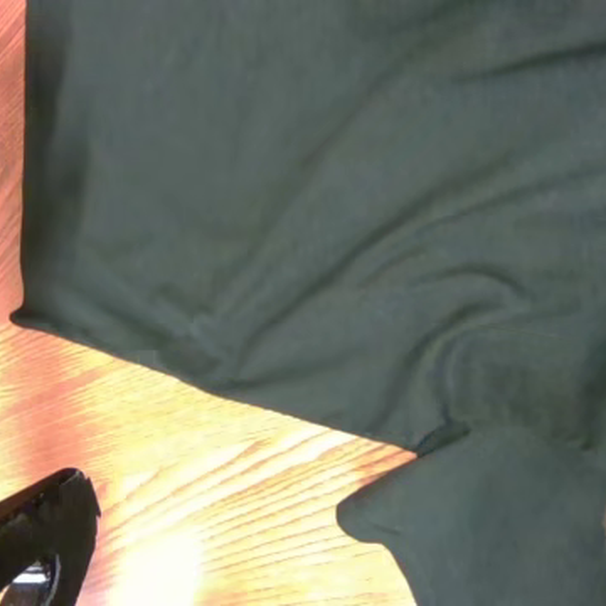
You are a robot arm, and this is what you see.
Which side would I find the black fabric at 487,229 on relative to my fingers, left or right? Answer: right
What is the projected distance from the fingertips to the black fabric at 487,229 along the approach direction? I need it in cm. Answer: 19.6
